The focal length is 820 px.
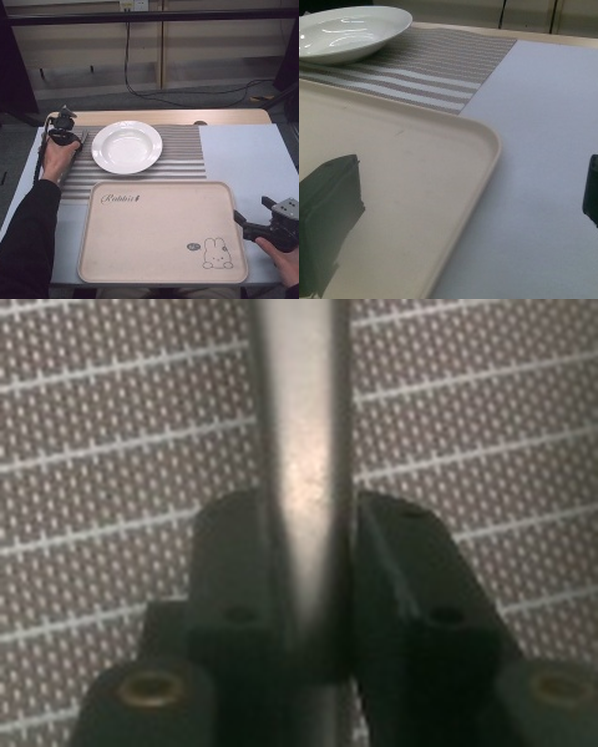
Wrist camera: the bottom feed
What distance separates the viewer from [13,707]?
11.7cm

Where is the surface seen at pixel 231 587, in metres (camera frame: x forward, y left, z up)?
(0.082, 0.007, -0.006)

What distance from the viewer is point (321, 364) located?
3.86 inches

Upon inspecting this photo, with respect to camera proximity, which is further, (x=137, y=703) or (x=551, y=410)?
(x=551, y=410)

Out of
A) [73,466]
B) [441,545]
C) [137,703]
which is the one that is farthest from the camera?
[73,466]

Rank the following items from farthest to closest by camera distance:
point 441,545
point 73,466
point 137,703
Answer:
1. point 73,466
2. point 441,545
3. point 137,703

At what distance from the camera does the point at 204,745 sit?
0.214 feet

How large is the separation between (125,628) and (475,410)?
0.217 ft

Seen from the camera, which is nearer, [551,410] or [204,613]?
[204,613]

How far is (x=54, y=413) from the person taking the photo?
4.90 inches

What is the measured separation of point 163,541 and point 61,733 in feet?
0.105

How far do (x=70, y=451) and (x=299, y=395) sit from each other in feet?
0.146

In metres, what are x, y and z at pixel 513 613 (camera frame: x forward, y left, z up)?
(0.131, -0.033, -0.014)

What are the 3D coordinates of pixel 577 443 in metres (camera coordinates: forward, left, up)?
(0.138, -0.045, 0.013)

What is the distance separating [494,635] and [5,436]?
82 millimetres

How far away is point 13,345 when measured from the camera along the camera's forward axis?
0.410ft

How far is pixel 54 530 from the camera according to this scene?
12.2 cm

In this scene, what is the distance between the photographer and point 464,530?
0.132m

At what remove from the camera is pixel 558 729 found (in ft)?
0.224

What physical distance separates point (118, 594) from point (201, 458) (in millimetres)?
25

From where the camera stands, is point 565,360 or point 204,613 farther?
point 565,360

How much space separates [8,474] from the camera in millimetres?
122

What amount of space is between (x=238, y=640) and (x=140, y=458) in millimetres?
57
